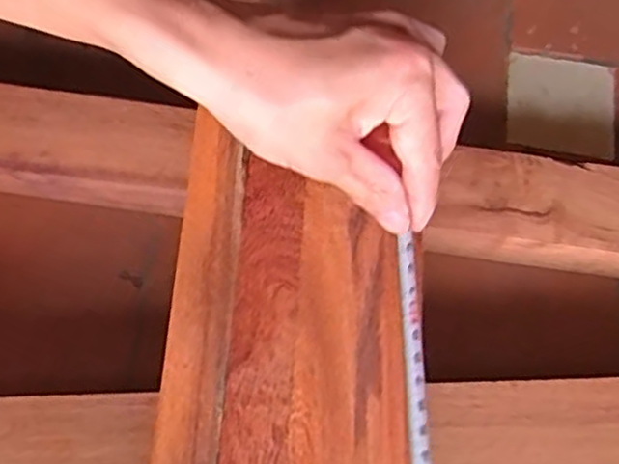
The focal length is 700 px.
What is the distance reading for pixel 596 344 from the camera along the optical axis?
485mm

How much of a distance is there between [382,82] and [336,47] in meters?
0.023

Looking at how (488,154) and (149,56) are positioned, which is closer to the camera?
(149,56)

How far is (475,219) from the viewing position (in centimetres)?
42.0

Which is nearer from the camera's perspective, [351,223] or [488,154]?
[351,223]

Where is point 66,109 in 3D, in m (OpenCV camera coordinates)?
(-0.149, -0.075, 0.410)

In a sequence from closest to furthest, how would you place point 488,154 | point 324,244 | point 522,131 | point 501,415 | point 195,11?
point 195,11
point 324,244
point 501,415
point 488,154
point 522,131

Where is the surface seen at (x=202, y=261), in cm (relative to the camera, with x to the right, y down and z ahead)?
(-5.3, 1.4, 34.3)

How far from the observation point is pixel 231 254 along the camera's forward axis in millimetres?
348

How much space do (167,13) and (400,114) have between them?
0.105 metres

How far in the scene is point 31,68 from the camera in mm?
468

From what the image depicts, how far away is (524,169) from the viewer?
0.433m

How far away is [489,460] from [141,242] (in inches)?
9.47

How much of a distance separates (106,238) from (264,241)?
0.479ft

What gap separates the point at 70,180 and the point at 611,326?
0.361 metres

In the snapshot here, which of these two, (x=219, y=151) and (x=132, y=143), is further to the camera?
(x=132, y=143)

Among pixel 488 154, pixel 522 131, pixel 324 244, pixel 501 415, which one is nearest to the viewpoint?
pixel 324 244

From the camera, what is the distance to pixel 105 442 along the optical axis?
367mm

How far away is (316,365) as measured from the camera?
1.109ft

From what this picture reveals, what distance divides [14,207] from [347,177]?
24.9 centimetres

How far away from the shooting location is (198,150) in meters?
0.355

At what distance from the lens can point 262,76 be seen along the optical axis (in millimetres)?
270

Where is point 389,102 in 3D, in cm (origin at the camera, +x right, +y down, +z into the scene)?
(3.3, -5.4, 28.7)
